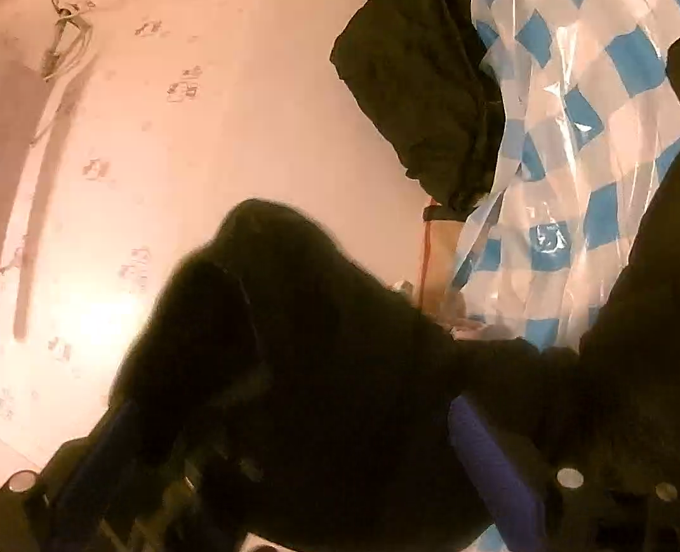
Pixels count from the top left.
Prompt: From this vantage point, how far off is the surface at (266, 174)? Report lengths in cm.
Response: 83.2 cm.

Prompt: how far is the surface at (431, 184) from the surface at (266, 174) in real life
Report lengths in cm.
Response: 37.6 cm.

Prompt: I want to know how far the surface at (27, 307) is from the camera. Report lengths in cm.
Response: 92.9 cm.

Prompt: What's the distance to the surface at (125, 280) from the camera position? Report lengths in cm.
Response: 87.2 cm.

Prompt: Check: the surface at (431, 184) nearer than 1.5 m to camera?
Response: Yes.

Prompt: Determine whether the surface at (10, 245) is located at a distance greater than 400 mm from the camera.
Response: Yes.

